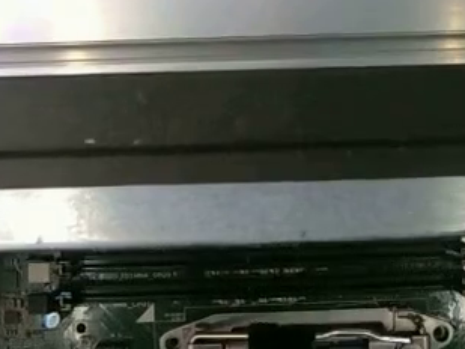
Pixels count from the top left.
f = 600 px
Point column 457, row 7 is 0 centimeters above the table.
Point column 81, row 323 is 3 centimeters above the table.
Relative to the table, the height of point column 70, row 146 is 17 centimeters.
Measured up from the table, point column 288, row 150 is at 17 centimeters.
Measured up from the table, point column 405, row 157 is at 17 centimeters.
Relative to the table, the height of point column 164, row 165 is 17 centimeters.
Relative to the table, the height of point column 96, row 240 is 17 centimeters.
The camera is 24 centimeters above the table.
